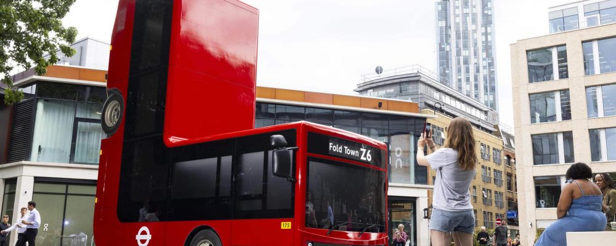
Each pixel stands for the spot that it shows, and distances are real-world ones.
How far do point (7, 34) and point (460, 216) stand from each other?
49.5 feet

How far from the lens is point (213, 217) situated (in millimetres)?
9414

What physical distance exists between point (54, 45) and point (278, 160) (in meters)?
11.8

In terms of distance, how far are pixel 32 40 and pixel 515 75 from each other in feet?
124

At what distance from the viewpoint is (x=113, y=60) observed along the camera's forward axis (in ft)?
40.4

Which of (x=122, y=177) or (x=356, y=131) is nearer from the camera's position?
(x=122, y=177)

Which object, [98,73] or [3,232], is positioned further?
[98,73]

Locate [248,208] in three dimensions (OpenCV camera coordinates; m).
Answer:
(-0.92, 1.32, 9.00)

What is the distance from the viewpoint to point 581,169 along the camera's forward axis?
17.8 ft

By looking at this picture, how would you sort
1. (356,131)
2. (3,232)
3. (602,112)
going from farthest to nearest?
(602,112) → (356,131) → (3,232)

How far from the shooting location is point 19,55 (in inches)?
651

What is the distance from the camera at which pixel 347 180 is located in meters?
9.30

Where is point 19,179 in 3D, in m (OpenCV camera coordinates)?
(-13.37, 2.64, 27.05)

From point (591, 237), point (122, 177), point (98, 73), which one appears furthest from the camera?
point (98, 73)

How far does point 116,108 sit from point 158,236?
10.4 ft

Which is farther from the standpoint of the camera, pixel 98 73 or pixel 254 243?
pixel 98 73

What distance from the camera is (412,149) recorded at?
1389 inches

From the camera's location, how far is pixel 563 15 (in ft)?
147

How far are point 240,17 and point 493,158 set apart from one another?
69114 millimetres

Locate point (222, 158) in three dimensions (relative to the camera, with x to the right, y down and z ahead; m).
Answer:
(-1.41, 0.60, 9.66)

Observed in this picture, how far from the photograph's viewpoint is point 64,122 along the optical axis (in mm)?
28547

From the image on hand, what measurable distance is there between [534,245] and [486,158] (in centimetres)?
7167

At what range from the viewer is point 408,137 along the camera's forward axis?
3541cm
